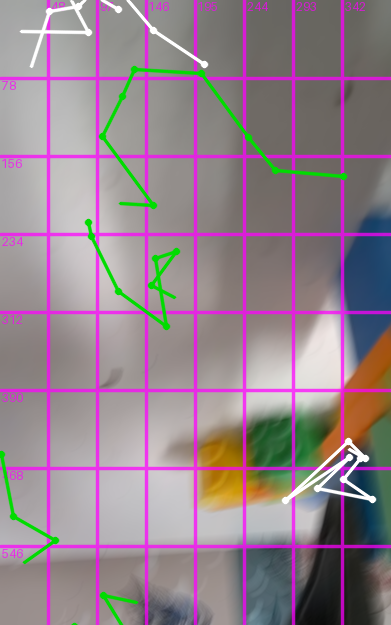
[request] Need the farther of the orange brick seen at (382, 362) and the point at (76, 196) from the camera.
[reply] the point at (76, 196)
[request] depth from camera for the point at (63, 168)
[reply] 0.132 meters
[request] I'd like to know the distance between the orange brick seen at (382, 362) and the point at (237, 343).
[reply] 0.086 meters
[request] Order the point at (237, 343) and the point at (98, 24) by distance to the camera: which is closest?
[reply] the point at (98, 24)
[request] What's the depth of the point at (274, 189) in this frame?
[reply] 0.137 meters
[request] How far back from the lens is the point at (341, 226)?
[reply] 0.148 meters
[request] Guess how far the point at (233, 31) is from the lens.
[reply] 0.106 meters
